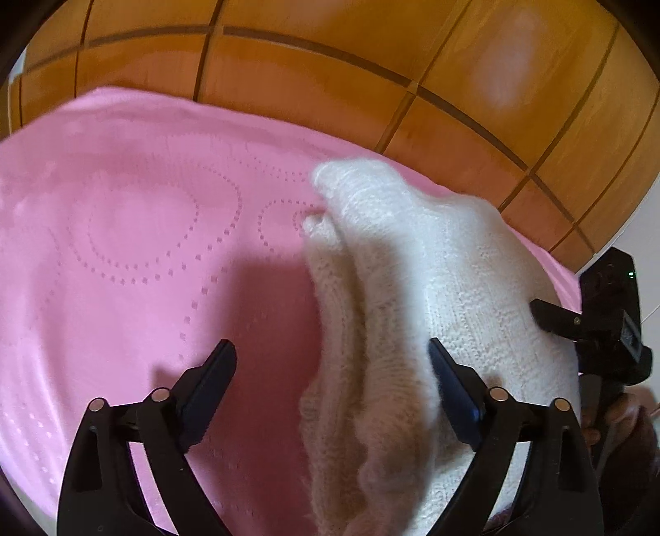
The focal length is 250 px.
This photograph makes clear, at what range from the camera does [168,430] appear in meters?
0.050

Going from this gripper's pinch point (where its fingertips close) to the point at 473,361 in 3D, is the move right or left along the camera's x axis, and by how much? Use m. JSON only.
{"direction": "right", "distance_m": 0.076}

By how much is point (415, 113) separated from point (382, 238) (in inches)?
15.80

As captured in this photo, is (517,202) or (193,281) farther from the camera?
(517,202)

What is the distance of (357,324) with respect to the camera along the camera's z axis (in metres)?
0.125

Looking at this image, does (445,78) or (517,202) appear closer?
(445,78)

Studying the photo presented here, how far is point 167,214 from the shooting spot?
0.152 m

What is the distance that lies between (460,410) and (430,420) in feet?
0.046

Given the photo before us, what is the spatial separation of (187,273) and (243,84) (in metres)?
0.379

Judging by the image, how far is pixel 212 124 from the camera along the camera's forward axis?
266mm

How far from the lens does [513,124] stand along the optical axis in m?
0.381

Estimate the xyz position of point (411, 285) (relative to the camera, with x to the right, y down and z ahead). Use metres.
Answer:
(0.039, 0.006, 0.122)

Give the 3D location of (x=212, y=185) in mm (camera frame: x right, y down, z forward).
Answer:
(-102, -74, 190)

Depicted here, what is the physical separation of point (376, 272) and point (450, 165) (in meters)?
0.481

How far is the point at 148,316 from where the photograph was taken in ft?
0.355

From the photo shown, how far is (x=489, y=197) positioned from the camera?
54.1 centimetres

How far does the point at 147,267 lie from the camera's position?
0.124 m

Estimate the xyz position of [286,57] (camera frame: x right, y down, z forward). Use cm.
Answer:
(-7.6, -35.6, 30.3)

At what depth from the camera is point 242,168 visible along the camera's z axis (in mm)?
225

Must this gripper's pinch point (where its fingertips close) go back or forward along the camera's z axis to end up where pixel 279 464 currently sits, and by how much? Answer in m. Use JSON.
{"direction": "back", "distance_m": 0.037}

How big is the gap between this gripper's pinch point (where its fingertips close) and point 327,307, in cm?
1.7

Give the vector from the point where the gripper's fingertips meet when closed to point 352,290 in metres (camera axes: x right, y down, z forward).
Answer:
(0.011, -0.025, 0.006)

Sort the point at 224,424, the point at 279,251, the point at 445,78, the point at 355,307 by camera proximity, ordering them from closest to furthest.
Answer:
the point at 224,424 < the point at 355,307 < the point at 279,251 < the point at 445,78

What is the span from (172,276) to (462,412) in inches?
6.28

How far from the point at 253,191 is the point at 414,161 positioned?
1.284 feet

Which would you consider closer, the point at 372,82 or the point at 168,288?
the point at 168,288

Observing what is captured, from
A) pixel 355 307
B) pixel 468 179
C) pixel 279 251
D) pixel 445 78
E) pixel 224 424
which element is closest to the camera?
pixel 224 424
